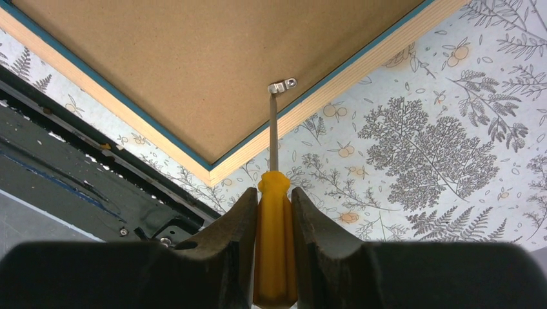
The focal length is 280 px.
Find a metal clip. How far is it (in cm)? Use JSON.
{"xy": [278, 87], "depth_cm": 21.9}
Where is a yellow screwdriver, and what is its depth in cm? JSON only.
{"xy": [274, 289], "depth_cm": 9.7}
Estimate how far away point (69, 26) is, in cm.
20.0
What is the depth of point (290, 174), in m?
0.286
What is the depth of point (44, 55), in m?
0.204
